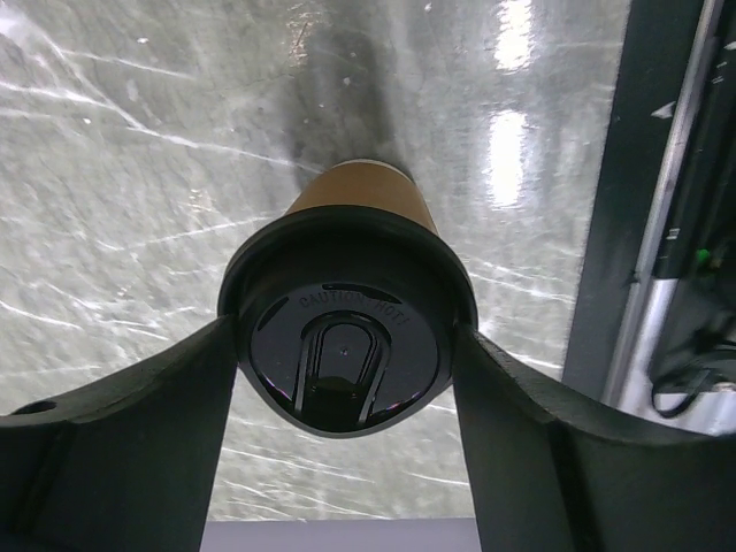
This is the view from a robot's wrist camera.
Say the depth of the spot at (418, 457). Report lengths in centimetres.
approx. 8.5 centimetres
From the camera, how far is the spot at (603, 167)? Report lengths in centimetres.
approx. 22.1 centimetres
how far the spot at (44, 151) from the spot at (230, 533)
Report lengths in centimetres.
approx. 22.7 centimetres
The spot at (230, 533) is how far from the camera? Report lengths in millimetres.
approx. 77 millimetres
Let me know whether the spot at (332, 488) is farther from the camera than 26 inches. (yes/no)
no
